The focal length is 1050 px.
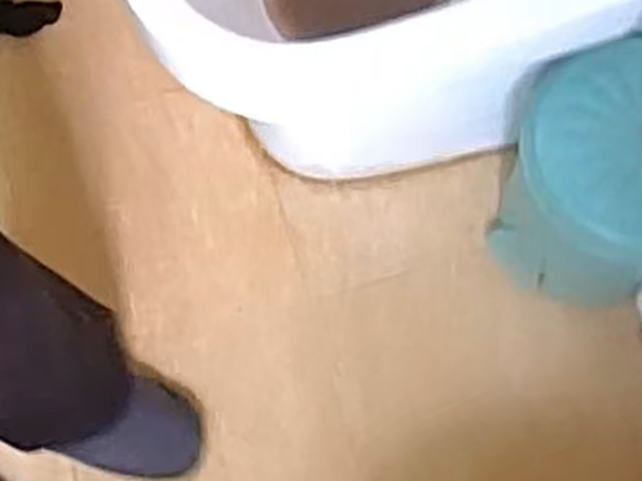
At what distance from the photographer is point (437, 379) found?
116.2 centimetres

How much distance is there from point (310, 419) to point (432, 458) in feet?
0.457

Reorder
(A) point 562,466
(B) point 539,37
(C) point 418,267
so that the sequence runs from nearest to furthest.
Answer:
(B) point 539,37
(A) point 562,466
(C) point 418,267

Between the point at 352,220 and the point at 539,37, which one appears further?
the point at 352,220

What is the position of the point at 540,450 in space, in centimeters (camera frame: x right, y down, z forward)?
(23.4, 22.3, 111.3)

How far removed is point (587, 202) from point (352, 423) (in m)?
0.368

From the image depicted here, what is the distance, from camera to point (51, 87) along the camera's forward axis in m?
1.259

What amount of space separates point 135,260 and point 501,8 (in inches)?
21.38

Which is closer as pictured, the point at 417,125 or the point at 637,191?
the point at 637,191

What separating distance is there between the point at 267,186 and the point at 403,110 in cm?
18.2

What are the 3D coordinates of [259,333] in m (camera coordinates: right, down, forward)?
(-0.070, 0.106, 1.189)

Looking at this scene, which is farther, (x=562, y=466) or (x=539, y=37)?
(x=562, y=466)

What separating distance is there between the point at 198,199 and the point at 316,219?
0.460 ft

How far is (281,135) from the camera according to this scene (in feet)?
4.016

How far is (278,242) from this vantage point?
122.0 cm

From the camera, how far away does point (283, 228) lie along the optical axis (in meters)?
1.225

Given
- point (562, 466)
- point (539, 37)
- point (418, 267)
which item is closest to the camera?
point (539, 37)

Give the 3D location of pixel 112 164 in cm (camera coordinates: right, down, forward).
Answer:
(-24.6, -9.0, 122.6)

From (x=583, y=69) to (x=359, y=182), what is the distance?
1.149ft

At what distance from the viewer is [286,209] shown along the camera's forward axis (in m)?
1.228

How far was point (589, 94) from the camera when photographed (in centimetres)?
95.5

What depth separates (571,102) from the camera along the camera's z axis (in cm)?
95.5

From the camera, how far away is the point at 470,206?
1.224 metres
